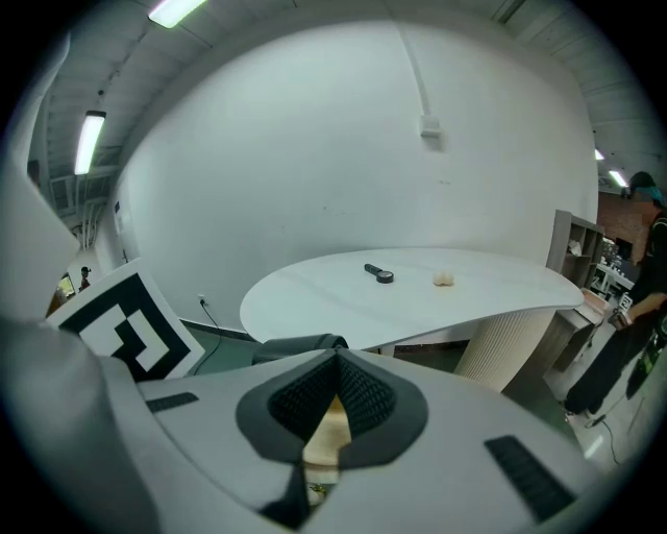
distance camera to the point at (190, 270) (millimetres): 1074
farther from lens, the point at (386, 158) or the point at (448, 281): point at (386, 158)
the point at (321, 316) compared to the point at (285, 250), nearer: point at (321, 316)
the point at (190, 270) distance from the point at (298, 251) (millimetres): 1085
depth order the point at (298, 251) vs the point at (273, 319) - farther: point at (298, 251)
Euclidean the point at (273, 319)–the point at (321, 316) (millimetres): 107
